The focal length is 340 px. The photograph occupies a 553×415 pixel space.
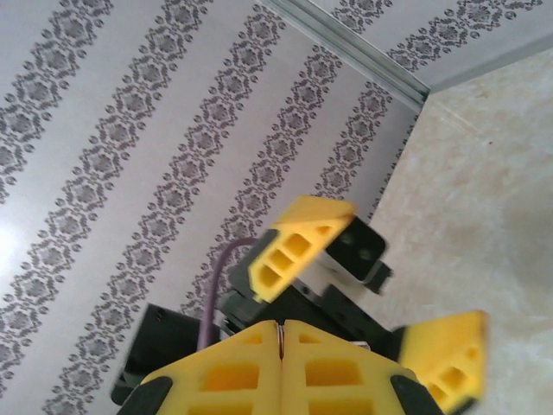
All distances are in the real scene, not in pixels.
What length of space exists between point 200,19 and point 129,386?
60.9 centimetres

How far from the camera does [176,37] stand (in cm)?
60.5

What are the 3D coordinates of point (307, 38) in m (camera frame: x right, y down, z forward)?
(0.060, -0.341, 0.668)

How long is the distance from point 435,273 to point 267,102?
1.401ft

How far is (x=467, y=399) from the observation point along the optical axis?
0.154 meters

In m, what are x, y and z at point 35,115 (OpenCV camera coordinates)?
(-0.395, -0.157, 0.552)

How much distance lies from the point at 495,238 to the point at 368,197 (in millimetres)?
350

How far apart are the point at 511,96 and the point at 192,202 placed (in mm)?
526

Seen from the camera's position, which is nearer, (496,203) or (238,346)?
(238,346)

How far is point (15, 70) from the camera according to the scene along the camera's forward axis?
1.773 feet

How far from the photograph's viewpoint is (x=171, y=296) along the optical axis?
631 mm

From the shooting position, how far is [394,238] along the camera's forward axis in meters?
0.549

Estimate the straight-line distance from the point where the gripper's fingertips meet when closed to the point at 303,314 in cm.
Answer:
11.9

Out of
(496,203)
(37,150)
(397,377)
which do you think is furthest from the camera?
(37,150)

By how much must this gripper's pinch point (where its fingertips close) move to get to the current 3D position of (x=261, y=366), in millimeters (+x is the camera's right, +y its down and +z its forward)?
(-4, -4, -25)

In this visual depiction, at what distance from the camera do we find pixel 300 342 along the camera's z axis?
0.257ft

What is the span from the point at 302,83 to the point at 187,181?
0.298m

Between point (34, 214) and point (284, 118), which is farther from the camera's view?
point (284, 118)

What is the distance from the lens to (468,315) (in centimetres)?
16.5

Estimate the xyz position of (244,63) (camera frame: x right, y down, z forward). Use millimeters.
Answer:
(-62, -279, 640)

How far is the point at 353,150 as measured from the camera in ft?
2.326

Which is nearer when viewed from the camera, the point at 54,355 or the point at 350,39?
the point at 54,355

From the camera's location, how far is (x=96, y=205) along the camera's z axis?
587 millimetres

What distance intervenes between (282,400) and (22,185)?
653 mm

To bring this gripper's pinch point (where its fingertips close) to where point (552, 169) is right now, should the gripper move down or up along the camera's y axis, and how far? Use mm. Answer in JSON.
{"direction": "up", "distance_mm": 80}

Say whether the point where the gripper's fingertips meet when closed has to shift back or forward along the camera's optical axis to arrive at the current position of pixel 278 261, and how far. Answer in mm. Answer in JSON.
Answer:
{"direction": "forward", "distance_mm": 75}

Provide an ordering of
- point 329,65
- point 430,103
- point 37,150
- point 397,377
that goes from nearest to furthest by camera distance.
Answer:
point 397,377 < point 37,150 < point 430,103 < point 329,65
